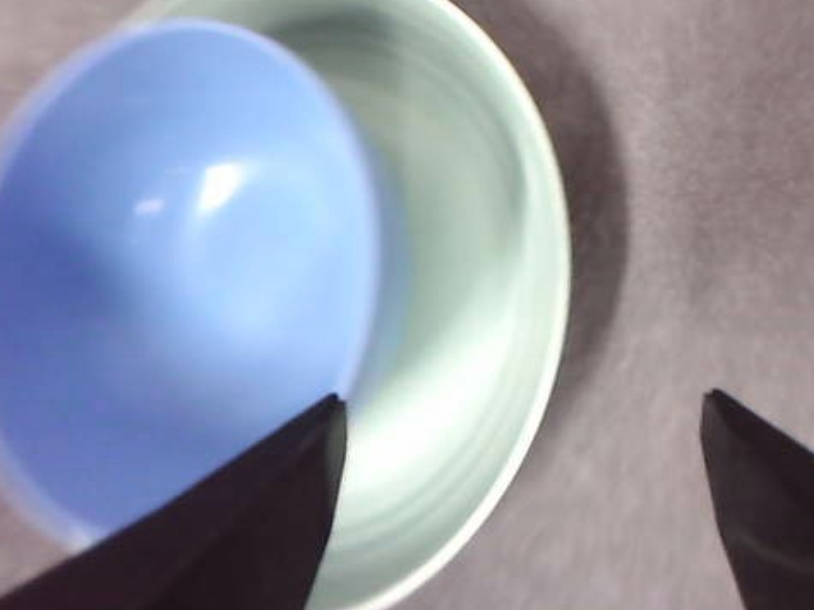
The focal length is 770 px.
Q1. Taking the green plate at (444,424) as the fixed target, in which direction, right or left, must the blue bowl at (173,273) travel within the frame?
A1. right

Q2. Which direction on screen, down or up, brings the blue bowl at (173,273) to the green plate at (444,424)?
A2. down

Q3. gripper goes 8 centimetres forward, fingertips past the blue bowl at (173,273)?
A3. no

